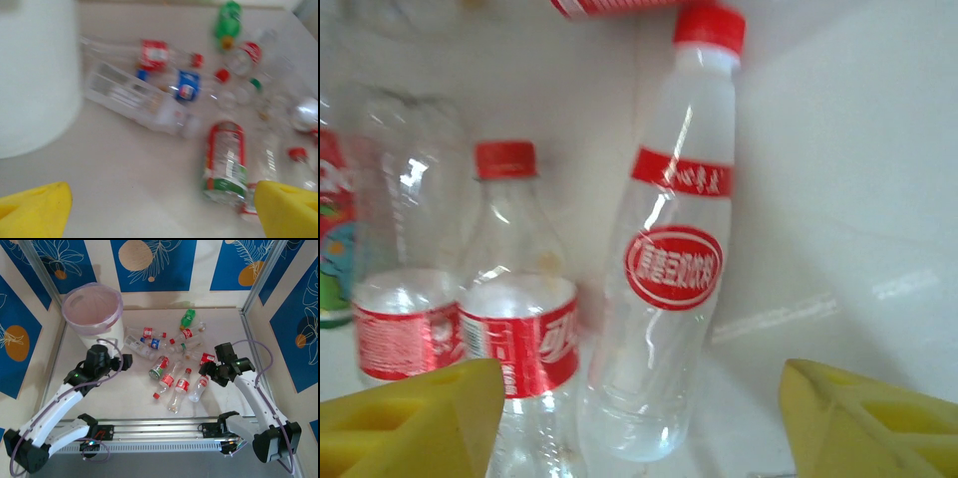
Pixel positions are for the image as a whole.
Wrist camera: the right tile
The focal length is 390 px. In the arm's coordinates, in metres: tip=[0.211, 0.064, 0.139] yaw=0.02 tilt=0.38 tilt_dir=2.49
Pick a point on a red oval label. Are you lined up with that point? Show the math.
Red oval label: pixel (675, 264)
Spot straight below the gripper: (695, 281)
Offset right in the picture ≈ -0.008 m
Offset up in the picture ≈ 0.007 m
Picture right, in the arm's axes = (cos(yaw), sin(yaw)) = (cos(0.02), sin(0.02)) = (1.000, 0.020)
Picture up, in the arm's axes = (-sin(yaw), cos(yaw)) = (-0.020, 1.000)
Move = offset right * picture right + offset up * picture up = -0.008 * (1.000, 0.020) + 0.007 * (-0.020, 1.000) = (-0.008, 0.007) m
New position = tip + move = (0.211, 0.064) + (-0.008, 0.007) = (0.203, 0.071) m
Length of the move = sqrt((-0.008)^2 + 0.007^2) = 0.011 m
Lined up (within 0.02 m)? 0.011 < 0.02, so yes
